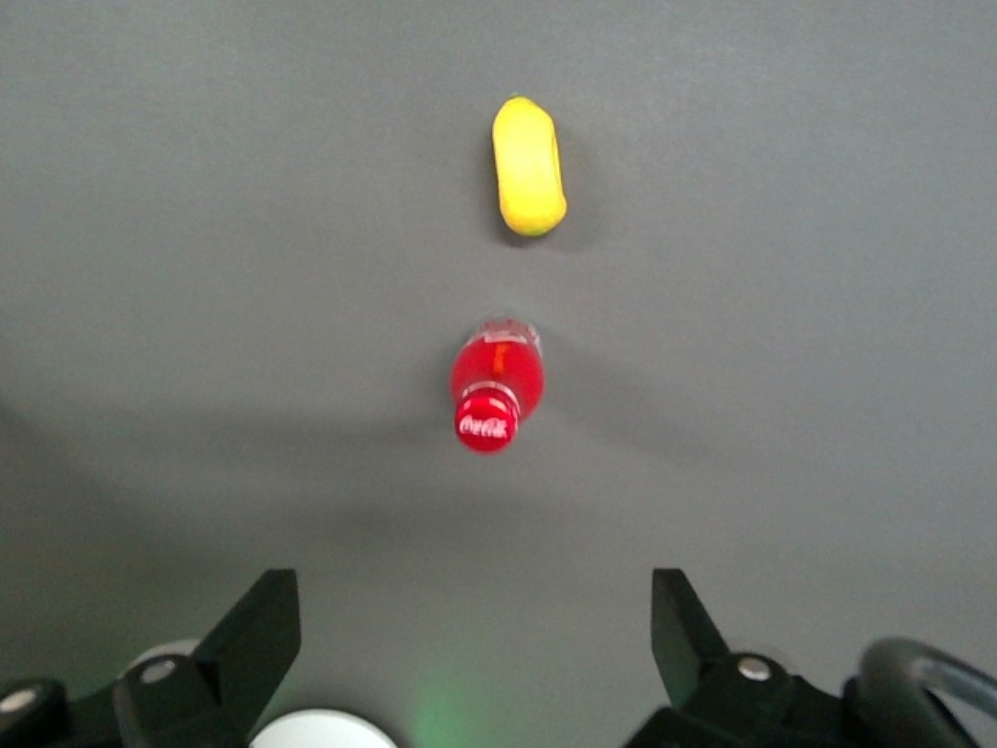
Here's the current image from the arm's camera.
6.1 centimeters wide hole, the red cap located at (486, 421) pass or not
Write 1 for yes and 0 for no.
1

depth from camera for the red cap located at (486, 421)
about 25.5 centimeters

